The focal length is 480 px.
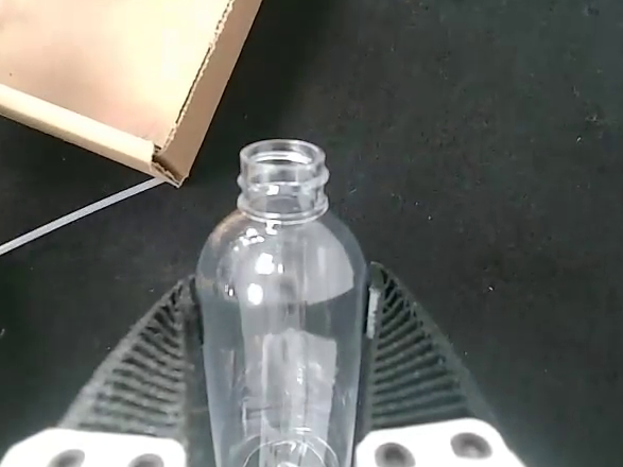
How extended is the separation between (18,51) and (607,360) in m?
0.279

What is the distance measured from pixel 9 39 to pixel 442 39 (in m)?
0.184

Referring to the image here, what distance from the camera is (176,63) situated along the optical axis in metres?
0.204

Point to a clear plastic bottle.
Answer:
(280, 222)

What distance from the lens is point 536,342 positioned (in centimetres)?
20.4

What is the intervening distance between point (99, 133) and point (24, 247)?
0.079 meters

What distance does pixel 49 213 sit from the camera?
198 mm

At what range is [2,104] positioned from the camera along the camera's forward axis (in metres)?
0.149

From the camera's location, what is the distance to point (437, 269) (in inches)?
8.02

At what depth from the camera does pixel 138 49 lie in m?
0.203

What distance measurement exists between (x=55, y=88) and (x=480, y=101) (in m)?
0.179

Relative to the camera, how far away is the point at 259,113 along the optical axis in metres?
0.204

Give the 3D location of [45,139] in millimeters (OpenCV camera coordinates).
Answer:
(-111, -39, 200)

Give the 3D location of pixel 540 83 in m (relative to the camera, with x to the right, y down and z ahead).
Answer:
(0.100, -0.065, 0.210)

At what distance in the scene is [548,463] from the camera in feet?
0.659
